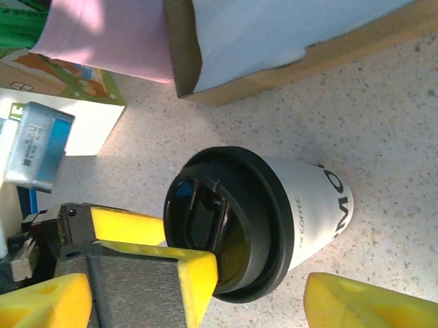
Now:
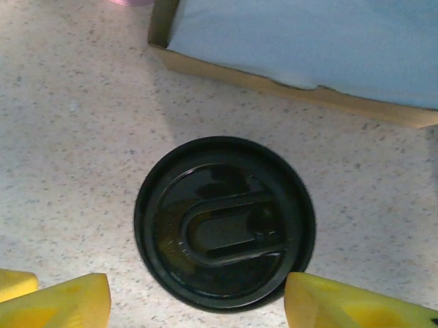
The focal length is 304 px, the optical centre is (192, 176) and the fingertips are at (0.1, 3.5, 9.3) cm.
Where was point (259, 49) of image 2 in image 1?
[257, 50]
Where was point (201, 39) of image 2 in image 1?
[216, 71]
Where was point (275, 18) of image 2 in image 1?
[264, 18]
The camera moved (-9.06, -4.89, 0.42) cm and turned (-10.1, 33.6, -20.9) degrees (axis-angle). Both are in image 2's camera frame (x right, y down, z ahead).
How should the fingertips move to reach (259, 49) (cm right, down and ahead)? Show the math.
In image 1: (257, 50)
Lens distortion: small
Corrected for the turn = (257, 50) rotated by (10.1, -33.6, 20.9) degrees = (131, -18)
Shift in x = 131 - 259 = -128 px
Pixels from centre = 131 - 192 = -61 px
Depth = (focal length * move right - pixels from centre * move ahead) / shift = (304 * (-9.06) - (-61) * 0.42) / (-128) = (-2754.24 - (-25.62)) / (-128) = -2728.62 / (-128) = 21.3 cm
Right of the camera = (x - centre x) * depth / focal length = (259 - 192) * 21.3 / 304 = 4.7 cm
Down from the camera = (y - centre y) * depth / focal length = (49 - 176) * 21.3 / 304 = -8.9 cm
From the fingertips = (right, down, depth) - fingertips = (4.7, -8.9, 21.3) - (0.1, 3.5, 9.3) = (4.6, -12.4, 12.0) cm
Between the fingers? no
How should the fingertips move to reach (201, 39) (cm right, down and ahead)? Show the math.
In image 1: (216, 71)
Lens distortion: small
Corrected for the turn = (216, 71) rotated by (10.1, -33.6, 20.9) degrees = (79, -26)
Shift in x = 79 - 201 = -122 px
Pixels from centre = 79 - 192 = -113 px
Depth = (focal length * move right - pixels from centre * move ahead) / shift = (304 * (-9.06) - (-113) * 0.42) / (-122) = (-2754.24 - (-47.46)) / (-122) = -2706.78 / (-122) = 22.2 cm
Right of the camera = (x - centre x) * depth / focal length = (201 - 192) * 22.2 / 304 = 0.7 cm
Down from the camera = (y - centre y) * depth / focal length = (39 - 176) * 22.2 / 304 = -10.0 cm
From the fingertips = (right, down, depth) - fingertips = (0.7, -10.0, 22.2) - (0.1, 3.5, 9.3) = (0.6, -13.5, 12.9) cm
Between the fingers? no
